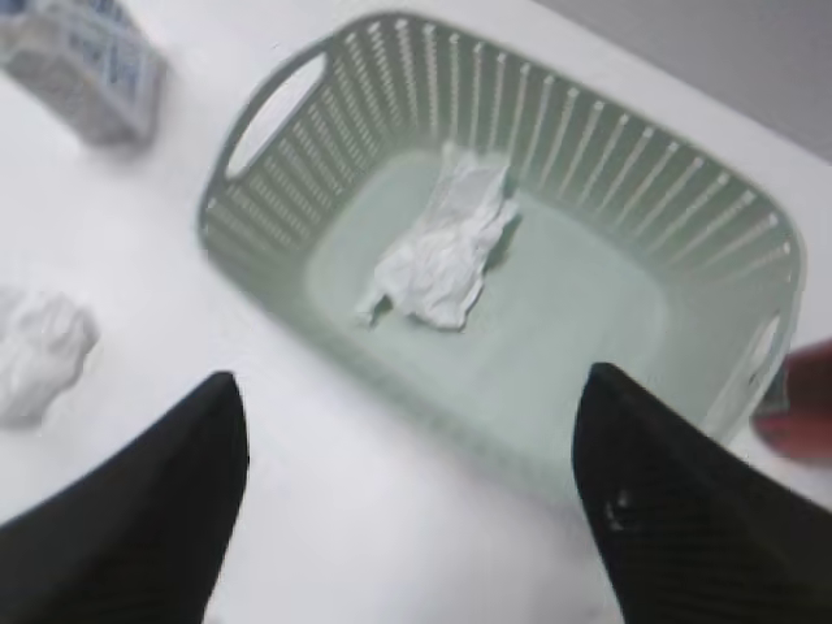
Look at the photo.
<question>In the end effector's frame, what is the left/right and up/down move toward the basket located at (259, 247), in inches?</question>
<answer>Left: 2.6 inches, down: 1.1 inches.</answer>
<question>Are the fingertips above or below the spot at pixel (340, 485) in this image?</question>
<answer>Above.</answer>
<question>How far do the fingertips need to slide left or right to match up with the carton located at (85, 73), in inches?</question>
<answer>Left: 5.8 inches.</answer>
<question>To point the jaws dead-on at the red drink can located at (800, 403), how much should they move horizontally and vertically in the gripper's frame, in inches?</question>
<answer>Right: 5.9 inches, down: 2.7 inches.</answer>
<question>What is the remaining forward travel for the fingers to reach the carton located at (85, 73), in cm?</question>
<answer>21.5 centimetres.</answer>
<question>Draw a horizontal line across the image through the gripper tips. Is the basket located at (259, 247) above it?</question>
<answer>Yes.</answer>
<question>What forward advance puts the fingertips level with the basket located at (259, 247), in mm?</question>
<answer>168 millimetres.</answer>
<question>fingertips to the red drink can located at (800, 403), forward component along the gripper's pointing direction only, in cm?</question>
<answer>10.1 centimetres.</answer>
